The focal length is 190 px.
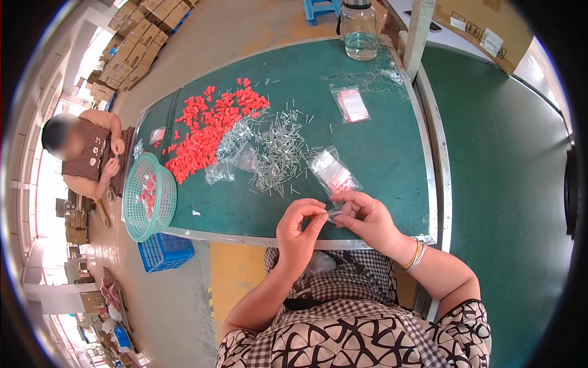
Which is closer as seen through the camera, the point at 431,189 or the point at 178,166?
the point at 431,189

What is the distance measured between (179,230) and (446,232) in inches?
26.53

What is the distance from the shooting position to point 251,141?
43.4 centimetres

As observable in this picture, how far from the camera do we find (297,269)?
27.8cm

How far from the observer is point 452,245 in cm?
27.1

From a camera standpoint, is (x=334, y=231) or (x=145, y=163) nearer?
(x=334, y=231)

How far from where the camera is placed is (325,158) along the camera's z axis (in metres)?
0.37

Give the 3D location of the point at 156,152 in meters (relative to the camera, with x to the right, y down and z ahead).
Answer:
(-0.527, -0.155, 0.572)

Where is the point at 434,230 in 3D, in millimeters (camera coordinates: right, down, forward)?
(283, 77, 295)

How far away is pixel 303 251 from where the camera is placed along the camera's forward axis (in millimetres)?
272

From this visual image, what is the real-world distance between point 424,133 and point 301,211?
31.5 centimetres

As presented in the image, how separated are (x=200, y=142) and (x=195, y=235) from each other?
25.8 centimetres

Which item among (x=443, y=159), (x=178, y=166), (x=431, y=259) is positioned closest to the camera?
(x=431, y=259)

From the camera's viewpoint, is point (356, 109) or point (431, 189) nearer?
point (431, 189)

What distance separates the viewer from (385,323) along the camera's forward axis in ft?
0.56

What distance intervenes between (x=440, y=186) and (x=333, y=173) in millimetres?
236

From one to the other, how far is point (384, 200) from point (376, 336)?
0.25 m

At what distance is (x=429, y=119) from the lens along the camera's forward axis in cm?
32.6

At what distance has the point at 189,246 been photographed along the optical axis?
1.40 metres

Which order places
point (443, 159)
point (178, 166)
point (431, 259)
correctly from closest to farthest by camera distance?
point (431, 259)
point (443, 159)
point (178, 166)

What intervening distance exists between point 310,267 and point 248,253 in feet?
2.96

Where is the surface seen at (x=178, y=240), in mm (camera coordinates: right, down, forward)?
(-1003, 419, 1378)

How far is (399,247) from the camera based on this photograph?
255 mm
